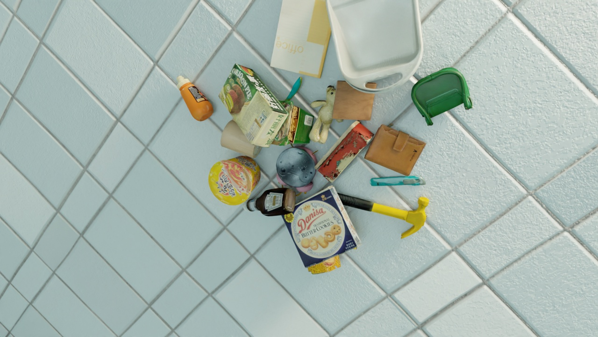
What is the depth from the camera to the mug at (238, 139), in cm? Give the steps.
Opposite edges: (225, 126), (256, 156)
Actual size across the line of sight: about 12.7 cm
Size in pixels = sqrt((256 - 225)^2 + (156 - 126)^2) = 43 px
Focal length: about 430 px
Depth = focal length * actual size / size in pixels = 430 * 12.7 / 43 = 127.0 cm
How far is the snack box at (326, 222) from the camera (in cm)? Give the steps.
Opposite edges: (308, 197), (335, 256)
Actual size across the line of sight: about 18.5 cm
Size in pixels = sqrt((335 - 308)^2 + (256 - 197)^2) = 65 px
Depth = focal length * actual size / size in pixels = 430 * 18.5 / 65 = 122.4 cm
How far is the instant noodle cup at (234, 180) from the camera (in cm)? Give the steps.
Opposite edges: (208, 178), (260, 178)
Actual size across the line of sight: about 15.6 cm
Size in pixels = 260 - 208 = 52 px
Depth = focal length * actual size / size in pixels = 430 * 15.6 / 52 = 129.0 cm
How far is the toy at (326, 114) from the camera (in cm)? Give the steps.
Opposite edges: (327, 86), (325, 142)
Actual size across the line of sight: about 15.0 cm
Size in pixels = sqrt((327 - 325)^2 + (142 - 86)^2) = 56 px
Depth = focal length * actual size / size in pixels = 430 * 15.0 / 56 = 115.2 cm
